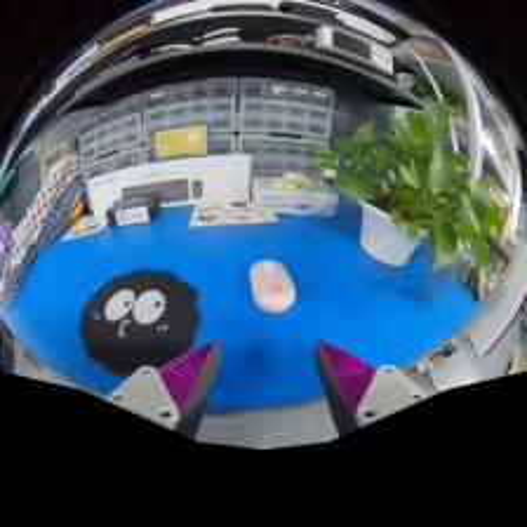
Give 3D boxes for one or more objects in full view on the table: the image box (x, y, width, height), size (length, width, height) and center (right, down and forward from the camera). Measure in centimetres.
1. pink computer mouse: [249, 261, 47, 52], [8.7, 5.5, 3.3], [1.0, 3.4, 29.2] cm

